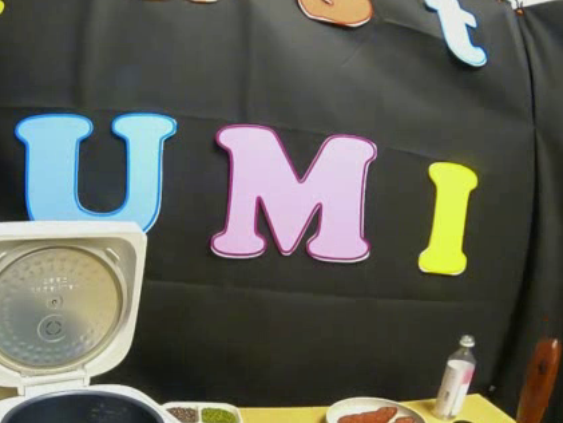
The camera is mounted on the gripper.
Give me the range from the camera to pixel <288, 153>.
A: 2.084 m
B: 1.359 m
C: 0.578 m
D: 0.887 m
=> D: 0.887 m
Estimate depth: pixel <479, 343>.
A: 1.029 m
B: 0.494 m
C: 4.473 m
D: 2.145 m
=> A: 1.029 m
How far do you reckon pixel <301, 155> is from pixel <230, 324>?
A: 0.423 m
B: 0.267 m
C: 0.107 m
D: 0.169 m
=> A: 0.423 m
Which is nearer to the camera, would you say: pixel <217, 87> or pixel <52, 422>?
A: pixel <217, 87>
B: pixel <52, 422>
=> B: pixel <52, 422>
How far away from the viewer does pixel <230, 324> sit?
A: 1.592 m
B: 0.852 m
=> B: 0.852 m
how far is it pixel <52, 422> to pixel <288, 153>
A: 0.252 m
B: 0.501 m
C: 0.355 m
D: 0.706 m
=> D: 0.706 m
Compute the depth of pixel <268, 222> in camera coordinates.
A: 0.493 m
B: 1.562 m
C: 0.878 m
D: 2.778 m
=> C: 0.878 m
